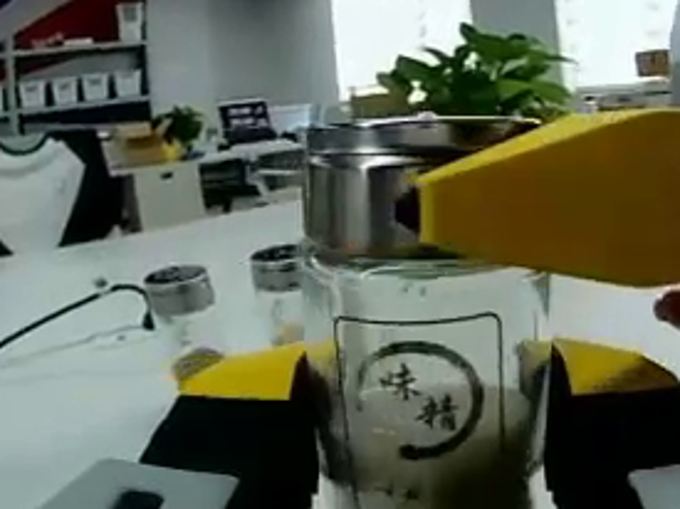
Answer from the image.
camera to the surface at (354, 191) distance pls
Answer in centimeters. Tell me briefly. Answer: Looks like 8.0 cm.
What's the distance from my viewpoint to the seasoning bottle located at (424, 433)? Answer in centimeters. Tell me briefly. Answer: 8.7 cm or so.
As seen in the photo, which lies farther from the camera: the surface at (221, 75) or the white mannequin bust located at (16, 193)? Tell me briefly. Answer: The surface at (221, 75), by depth.
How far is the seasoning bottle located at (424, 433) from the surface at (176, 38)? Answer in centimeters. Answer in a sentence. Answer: I'd say 536.5 cm.
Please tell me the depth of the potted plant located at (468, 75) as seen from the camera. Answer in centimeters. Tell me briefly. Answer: 86.3 cm or so.
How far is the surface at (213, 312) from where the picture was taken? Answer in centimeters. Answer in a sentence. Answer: The surface at (213, 312) sits about 40.0 cm away.
